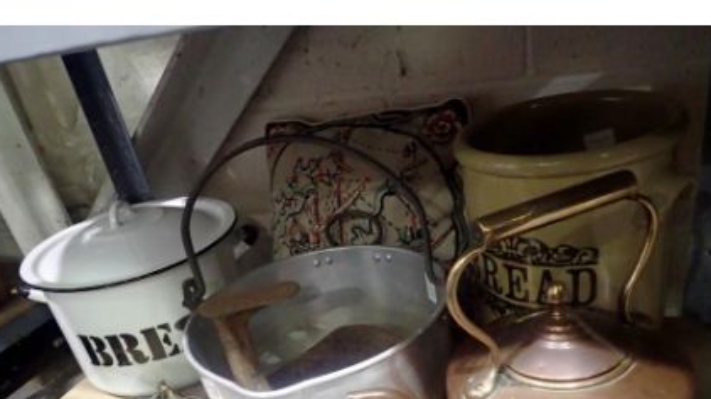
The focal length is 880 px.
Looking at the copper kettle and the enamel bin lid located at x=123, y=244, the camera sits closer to the copper kettle.
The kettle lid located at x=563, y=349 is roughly 10 cm across.
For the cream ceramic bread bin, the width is 24 cm.
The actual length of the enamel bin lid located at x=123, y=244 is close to 26 cm.
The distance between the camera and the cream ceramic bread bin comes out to 80 cm.
